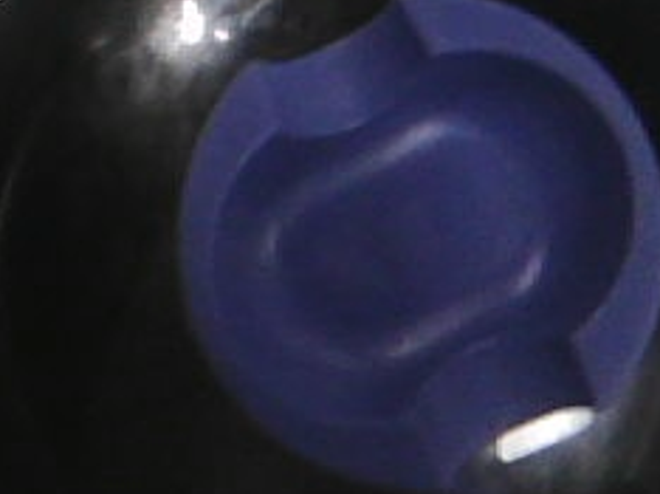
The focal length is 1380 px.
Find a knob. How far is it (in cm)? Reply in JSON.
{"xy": [432, 249], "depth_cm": 17.4}
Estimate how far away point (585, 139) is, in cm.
17.3
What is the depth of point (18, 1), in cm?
22.4
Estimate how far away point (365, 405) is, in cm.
16.9
